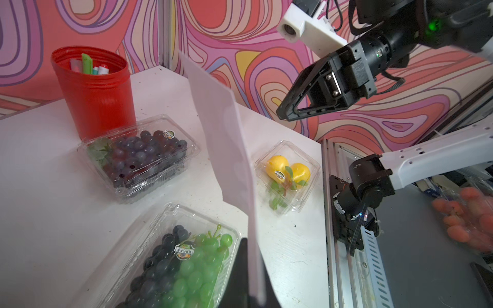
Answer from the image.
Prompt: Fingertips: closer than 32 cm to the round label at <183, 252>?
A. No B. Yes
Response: B. Yes

